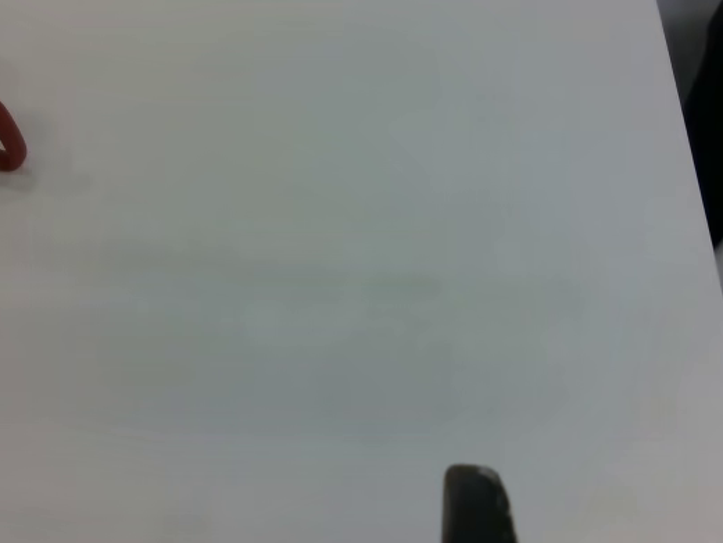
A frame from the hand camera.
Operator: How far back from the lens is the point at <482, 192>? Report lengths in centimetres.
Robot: 58.1 centimetres
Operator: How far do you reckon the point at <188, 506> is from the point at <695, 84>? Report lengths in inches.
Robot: 28.2 inches
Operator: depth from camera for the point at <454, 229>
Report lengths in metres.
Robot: 0.562 metres
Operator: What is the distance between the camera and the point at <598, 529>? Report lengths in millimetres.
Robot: 469 millimetres
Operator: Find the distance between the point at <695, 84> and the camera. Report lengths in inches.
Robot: 35.9 inches
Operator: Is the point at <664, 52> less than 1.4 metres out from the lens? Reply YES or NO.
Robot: YES
